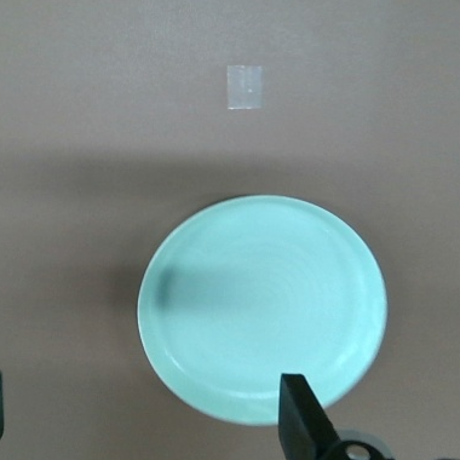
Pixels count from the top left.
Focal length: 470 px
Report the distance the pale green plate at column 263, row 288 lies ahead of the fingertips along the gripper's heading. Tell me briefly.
199mm more.
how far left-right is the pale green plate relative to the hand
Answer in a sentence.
That's 81mm right.
